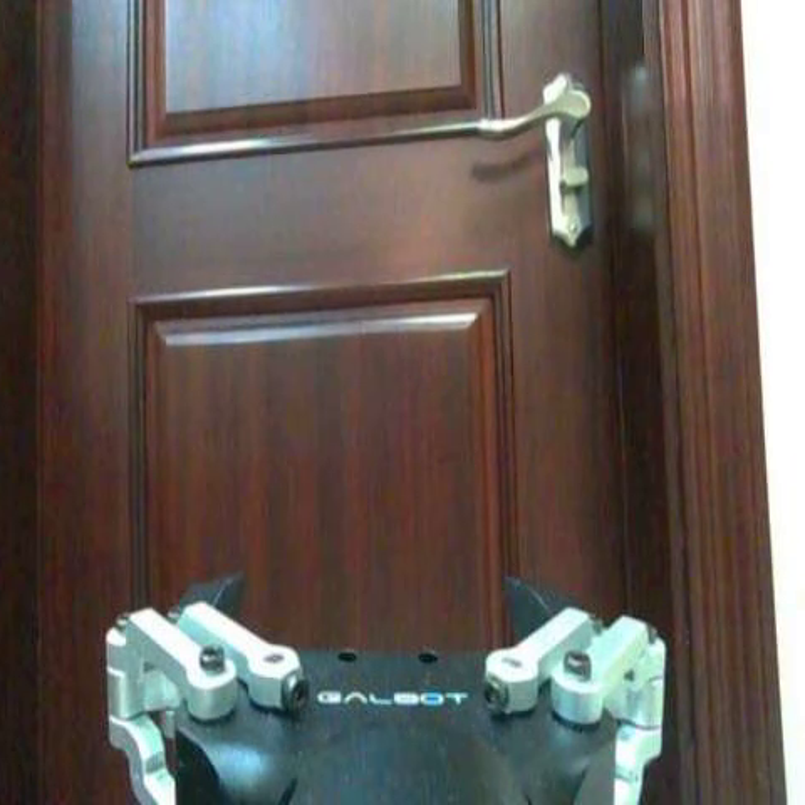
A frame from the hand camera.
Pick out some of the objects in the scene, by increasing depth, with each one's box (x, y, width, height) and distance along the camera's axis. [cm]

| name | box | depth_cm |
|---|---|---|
| silver door handle | [476, 74, 116, 174] | 59.5 |
| dark red wooden door | [39, 0, 585, 803] | 63.8 |

